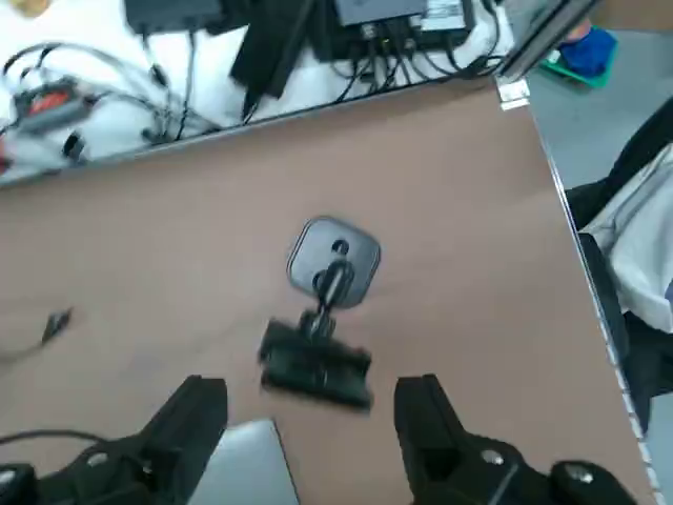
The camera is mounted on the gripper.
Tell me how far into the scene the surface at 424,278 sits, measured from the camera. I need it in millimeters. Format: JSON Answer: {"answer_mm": 643}
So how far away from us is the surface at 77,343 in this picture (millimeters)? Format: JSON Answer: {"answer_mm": 586}
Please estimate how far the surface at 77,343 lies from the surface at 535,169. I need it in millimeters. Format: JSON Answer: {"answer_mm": 766}
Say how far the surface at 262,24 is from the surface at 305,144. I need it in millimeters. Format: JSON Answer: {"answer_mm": 185}
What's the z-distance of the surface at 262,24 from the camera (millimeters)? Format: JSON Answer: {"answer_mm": 606}
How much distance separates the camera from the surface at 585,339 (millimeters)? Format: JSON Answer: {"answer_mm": 655}
